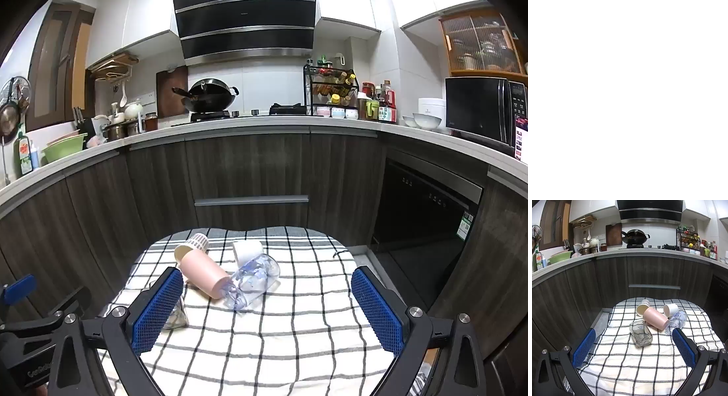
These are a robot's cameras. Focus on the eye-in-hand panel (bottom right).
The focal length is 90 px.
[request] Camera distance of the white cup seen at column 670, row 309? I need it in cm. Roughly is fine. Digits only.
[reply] 42
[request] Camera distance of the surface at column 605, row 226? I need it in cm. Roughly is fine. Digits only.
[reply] 115
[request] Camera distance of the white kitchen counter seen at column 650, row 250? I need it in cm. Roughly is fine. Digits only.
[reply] 79
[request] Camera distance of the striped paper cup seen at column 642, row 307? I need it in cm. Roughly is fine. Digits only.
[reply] 46
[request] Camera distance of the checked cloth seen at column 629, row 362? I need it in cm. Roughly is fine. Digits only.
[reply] 26
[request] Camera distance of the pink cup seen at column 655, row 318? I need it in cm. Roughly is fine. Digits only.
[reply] 39
